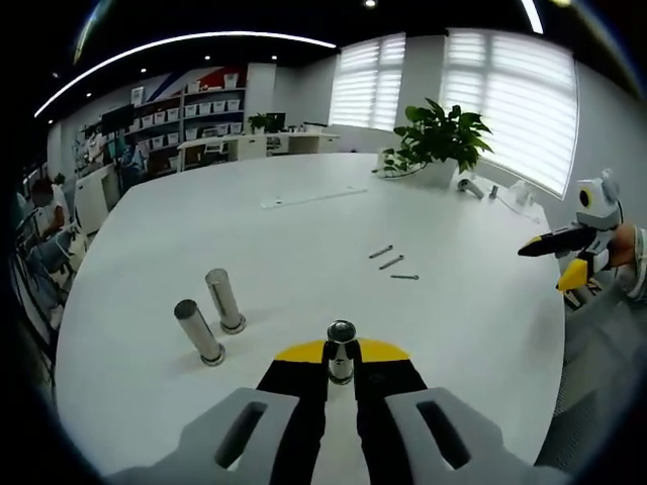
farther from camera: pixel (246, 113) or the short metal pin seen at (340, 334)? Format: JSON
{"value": "pixel (246, 113)"}

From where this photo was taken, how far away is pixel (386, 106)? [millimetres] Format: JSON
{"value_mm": 2666}

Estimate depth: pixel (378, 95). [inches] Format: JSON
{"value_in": 106.6}

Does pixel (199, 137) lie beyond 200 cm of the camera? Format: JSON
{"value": true}

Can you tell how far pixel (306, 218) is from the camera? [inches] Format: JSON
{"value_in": 15.4}

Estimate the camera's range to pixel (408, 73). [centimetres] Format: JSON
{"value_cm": 208.9}

